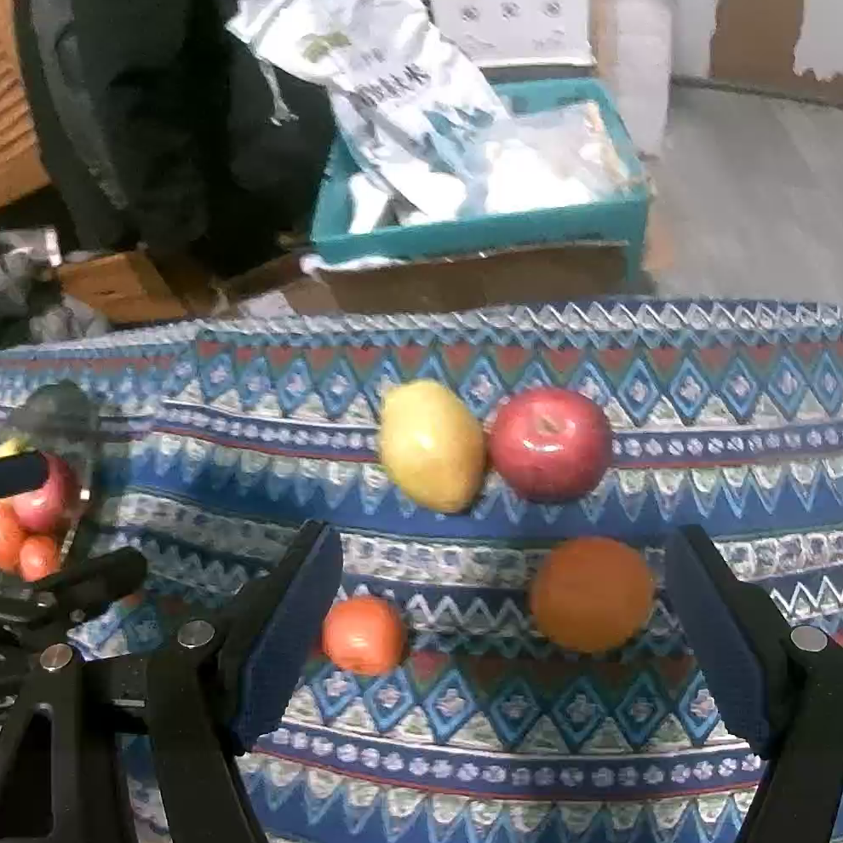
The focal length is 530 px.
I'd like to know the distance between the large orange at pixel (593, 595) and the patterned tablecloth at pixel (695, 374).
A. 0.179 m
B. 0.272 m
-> A.
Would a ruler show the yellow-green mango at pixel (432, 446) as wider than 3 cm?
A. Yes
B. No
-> A.
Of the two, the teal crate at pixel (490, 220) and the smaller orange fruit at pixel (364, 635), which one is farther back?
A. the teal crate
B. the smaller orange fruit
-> A.
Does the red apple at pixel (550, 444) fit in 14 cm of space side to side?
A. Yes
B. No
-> A.
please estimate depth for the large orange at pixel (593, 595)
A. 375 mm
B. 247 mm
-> B.
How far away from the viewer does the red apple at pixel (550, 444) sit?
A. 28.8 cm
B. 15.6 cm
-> A.
